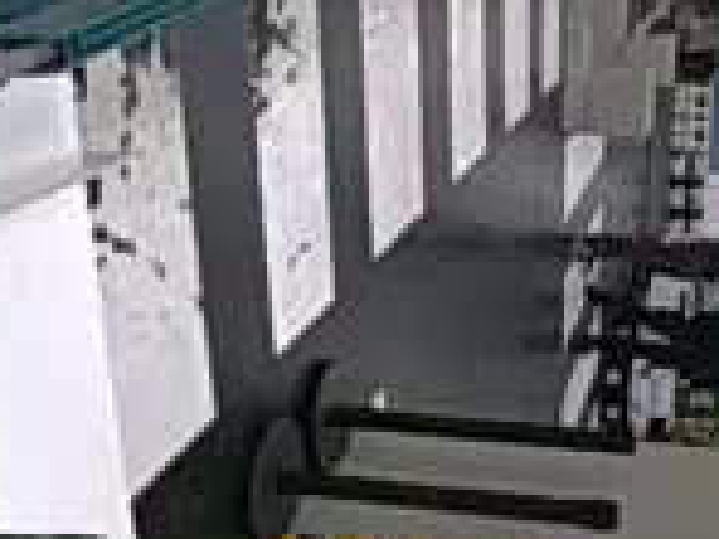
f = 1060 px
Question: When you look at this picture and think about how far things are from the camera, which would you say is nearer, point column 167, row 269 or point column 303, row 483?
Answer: point column 167, row 269

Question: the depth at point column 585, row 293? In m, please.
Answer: 7.97 meters

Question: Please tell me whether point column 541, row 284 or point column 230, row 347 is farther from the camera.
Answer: point column 541, row 284

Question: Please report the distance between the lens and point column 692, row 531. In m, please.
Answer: 2.68 meters

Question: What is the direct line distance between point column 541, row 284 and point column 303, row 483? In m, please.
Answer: 3.80 meters

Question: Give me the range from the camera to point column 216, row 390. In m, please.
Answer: 2.43 meters

